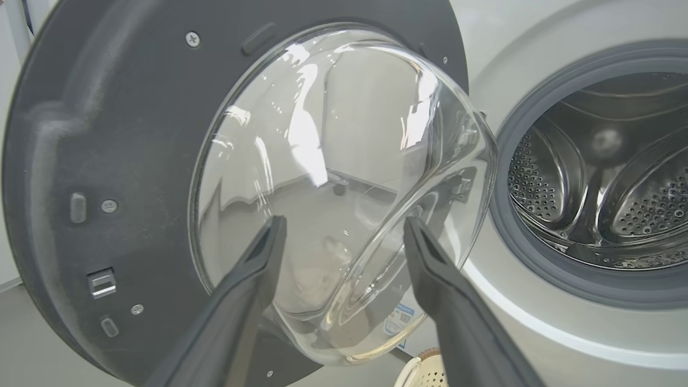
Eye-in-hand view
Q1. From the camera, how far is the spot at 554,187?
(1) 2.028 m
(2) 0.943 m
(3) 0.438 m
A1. 3

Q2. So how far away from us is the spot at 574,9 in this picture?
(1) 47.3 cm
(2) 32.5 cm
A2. 2

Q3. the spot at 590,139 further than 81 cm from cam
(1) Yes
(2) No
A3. 2

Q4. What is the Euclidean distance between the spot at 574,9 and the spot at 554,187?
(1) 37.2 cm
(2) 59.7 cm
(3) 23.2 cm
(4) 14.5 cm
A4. 3

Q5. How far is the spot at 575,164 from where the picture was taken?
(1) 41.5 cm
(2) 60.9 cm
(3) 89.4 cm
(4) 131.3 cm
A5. 1

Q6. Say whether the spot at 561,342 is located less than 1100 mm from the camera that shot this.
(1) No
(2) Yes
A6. 2

